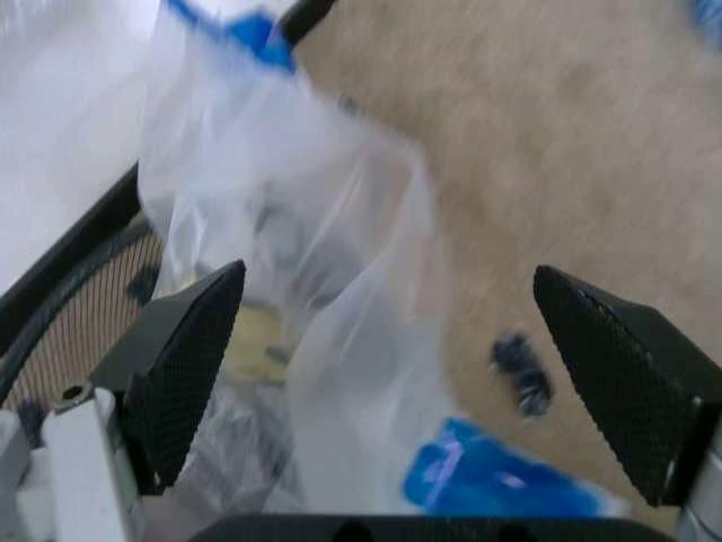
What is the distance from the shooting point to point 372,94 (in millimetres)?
620

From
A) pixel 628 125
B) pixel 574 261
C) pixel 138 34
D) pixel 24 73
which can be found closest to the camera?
pixel 24 73

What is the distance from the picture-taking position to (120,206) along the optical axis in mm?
498

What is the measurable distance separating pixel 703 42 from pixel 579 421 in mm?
615

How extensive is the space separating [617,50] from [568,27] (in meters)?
0.091

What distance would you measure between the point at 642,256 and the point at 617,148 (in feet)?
0.482

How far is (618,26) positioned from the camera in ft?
2.240

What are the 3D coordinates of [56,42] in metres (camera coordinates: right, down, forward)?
(-0.302, -0.173, 0.363)

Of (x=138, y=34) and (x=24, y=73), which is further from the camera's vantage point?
(x=138, y=34)

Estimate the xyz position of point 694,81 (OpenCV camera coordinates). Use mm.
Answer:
(581, -249, 635)

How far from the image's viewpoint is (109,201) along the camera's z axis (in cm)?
48.4

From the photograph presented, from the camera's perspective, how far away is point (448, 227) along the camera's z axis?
0.535 metres

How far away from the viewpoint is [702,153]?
583mm

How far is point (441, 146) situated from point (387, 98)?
4.43 inches

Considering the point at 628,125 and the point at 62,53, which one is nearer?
the point at 62,53

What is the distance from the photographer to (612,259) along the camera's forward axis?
0.521 metres

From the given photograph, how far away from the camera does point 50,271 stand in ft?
1.498
